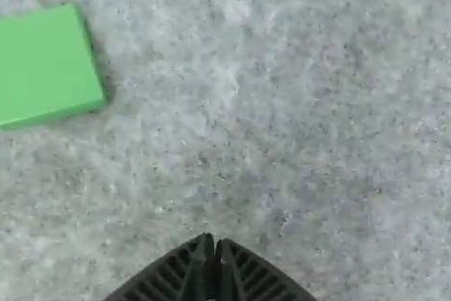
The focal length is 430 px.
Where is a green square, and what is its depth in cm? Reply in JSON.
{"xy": [37, 64], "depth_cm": 14.2}
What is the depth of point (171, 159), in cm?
15.0
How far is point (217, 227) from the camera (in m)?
0.149
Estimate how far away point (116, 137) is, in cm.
14.9
